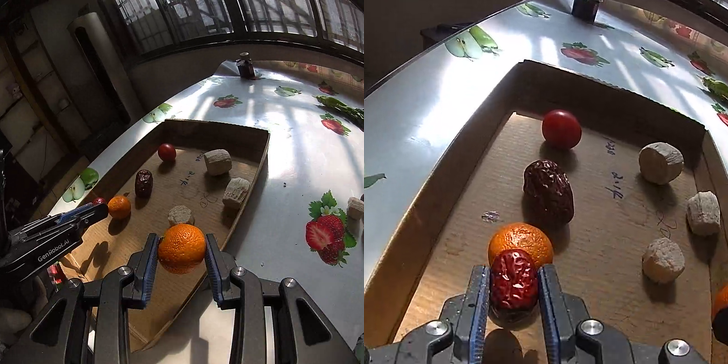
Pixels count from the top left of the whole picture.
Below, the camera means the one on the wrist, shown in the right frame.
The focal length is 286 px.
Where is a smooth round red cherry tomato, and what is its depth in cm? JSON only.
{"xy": [561, 129], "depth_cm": 21.0}
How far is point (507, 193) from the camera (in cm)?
19.3
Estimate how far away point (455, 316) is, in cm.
8.4
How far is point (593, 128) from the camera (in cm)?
25.3
